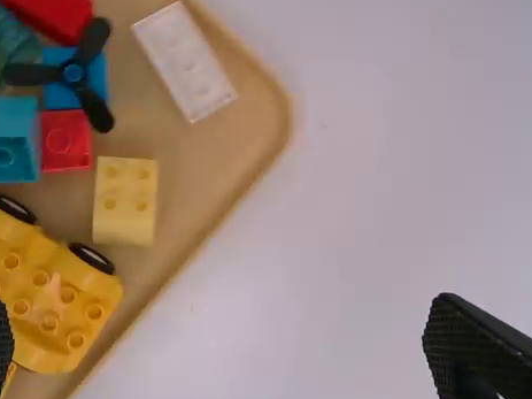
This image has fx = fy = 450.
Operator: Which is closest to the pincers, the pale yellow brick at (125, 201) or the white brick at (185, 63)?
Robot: The pale yellow brick.
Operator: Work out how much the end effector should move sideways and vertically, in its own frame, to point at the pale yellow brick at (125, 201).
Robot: Left by 0.049 m; down by 0.051 m.
